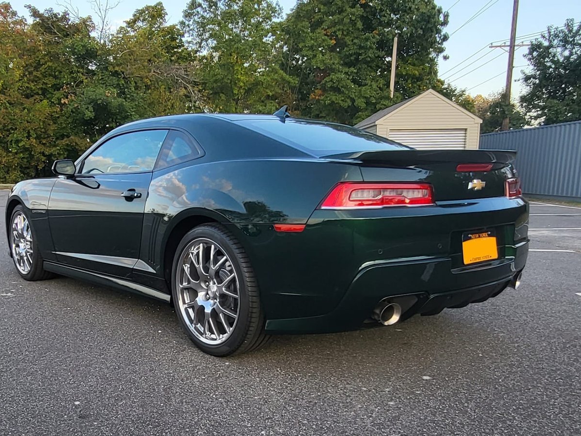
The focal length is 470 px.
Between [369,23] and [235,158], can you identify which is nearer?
[235,158]

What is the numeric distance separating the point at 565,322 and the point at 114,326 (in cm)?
309

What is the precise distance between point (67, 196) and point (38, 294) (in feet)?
2.93

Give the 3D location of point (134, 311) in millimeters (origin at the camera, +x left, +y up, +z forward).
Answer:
(1155, -691, 3454)

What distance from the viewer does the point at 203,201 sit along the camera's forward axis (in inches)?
103

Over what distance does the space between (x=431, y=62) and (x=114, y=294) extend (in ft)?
95.2

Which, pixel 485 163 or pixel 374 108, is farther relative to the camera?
pixel 374 108

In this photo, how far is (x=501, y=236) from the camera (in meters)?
2.61

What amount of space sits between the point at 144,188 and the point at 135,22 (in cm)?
3059

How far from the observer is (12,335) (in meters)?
2.91

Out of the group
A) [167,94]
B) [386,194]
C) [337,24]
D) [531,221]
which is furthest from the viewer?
[337,24]

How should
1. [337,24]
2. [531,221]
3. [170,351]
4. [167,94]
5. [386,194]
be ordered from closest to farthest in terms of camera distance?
[386,194], [170,351], [531,221], [167,94], [337,24]

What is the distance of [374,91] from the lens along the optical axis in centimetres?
2704

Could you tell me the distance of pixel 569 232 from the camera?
27.2 ft

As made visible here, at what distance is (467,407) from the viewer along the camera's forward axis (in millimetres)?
2172

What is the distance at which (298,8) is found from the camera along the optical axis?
29.0m

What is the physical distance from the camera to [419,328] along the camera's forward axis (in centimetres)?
320

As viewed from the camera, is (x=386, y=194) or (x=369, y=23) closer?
(x=386, y=194)

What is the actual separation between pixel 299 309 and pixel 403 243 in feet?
1.92

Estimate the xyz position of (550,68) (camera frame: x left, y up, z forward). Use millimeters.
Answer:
(-14620, 8439, 27370)

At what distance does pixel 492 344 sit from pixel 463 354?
29 cm

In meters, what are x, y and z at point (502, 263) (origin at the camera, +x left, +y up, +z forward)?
(-1.13, -0.24, 2.59)

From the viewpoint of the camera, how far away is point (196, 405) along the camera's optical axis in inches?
84.2
